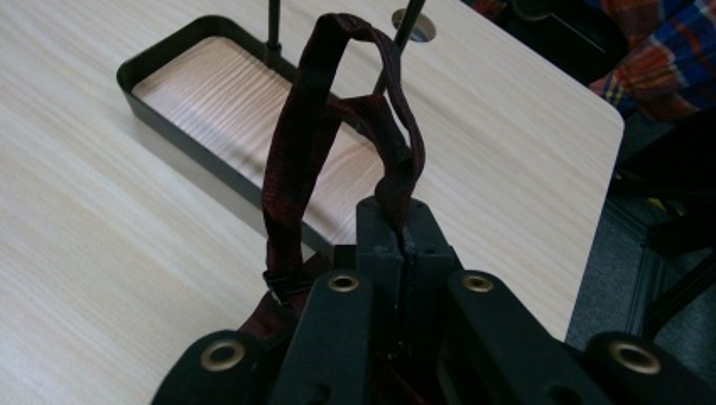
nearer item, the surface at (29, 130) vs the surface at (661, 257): the surface at (29, 130)
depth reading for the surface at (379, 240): 8.6 centimeters
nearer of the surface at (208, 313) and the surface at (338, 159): the surface at (208, 313)
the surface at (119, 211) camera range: 23.0 centimeters
